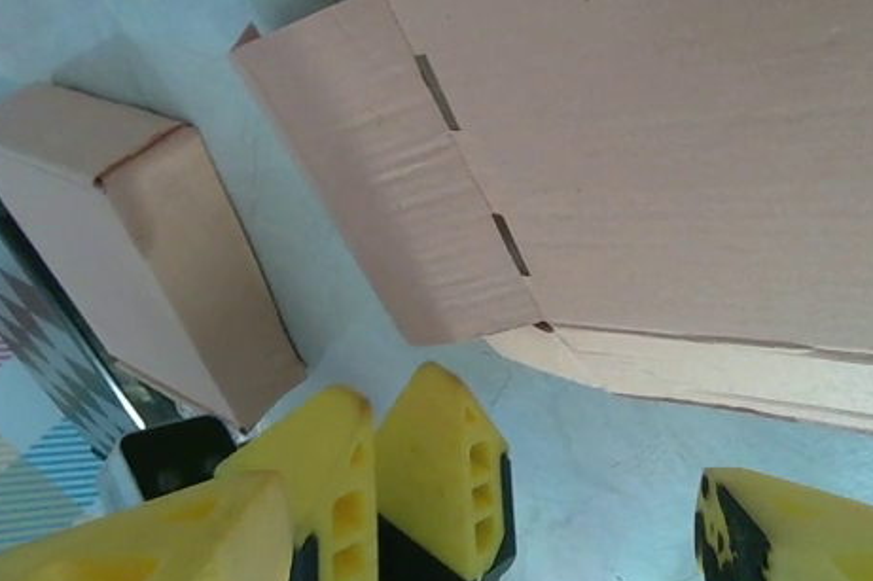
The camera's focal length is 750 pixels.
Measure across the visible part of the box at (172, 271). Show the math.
True size ~ 17.3 cm
Opposite edges: (43, 86), (268, 407)
Apparent size = sqrt((268 - 43)**2 + (407 - 86)**2) = 392 px
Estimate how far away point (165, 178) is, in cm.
27.4
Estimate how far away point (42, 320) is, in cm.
44.7
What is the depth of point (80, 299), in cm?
35.7
